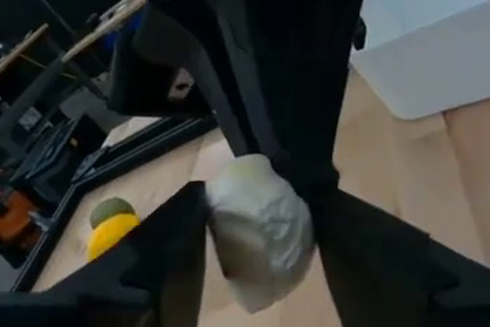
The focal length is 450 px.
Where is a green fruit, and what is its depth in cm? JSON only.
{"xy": [113, 208], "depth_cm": 50.0}
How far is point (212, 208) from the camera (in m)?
0.099
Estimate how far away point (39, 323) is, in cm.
3.5
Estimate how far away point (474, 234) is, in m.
0.257
